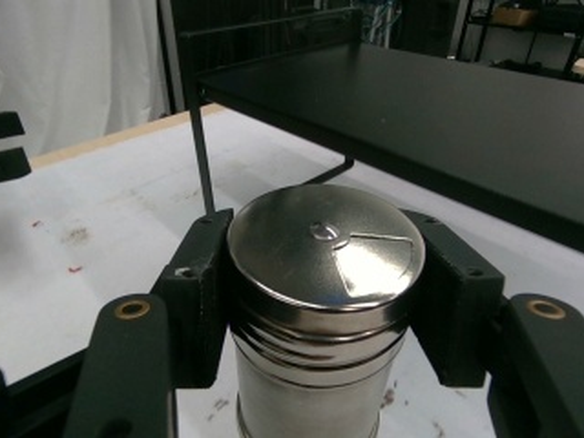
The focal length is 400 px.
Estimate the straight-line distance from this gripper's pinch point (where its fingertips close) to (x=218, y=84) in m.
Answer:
0.223

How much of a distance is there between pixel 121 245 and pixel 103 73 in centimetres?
145.9

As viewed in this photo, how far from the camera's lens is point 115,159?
0.511 m

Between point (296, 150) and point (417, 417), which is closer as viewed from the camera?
point (417, 417)

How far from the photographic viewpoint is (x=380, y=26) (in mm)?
2173

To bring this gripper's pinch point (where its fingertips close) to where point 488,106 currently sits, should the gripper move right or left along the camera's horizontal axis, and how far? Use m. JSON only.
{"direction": "right", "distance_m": 0.123}

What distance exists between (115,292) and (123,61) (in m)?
1.584

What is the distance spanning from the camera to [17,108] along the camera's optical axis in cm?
146.9

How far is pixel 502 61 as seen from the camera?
2745 millimetres

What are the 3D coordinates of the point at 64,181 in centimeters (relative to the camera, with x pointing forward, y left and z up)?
(46.6, 27.4, 4.5)

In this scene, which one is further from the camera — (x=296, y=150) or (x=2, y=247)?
(x=296, y=150)

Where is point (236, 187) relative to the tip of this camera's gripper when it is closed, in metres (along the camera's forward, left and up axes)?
(0.346, 0.069, 0.043)

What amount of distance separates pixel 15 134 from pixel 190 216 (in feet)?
0.612

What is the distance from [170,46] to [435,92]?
1.837m

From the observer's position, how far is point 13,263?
34.6 cm

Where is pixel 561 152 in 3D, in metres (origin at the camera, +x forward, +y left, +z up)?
(0.207, -0.138, 0.034)

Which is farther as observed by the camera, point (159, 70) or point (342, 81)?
point (159, 70)

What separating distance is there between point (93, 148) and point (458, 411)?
565 millimetres

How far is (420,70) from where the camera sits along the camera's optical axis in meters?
0.333

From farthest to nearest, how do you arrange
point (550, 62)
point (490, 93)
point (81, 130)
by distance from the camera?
point (550, 62) → point (81, 130) → point (490, 93)

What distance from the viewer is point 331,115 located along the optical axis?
247 mm

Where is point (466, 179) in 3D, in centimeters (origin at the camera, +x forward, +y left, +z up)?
(18.3, -7.9, 1.8)

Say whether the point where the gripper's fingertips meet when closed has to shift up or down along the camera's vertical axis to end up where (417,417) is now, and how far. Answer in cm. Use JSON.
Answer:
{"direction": "down", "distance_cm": 11.4}

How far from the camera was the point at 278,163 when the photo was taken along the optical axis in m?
0.508

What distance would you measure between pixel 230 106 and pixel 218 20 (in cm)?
189.1

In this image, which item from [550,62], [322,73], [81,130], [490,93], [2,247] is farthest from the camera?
[550,62]

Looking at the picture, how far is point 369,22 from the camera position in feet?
7.055
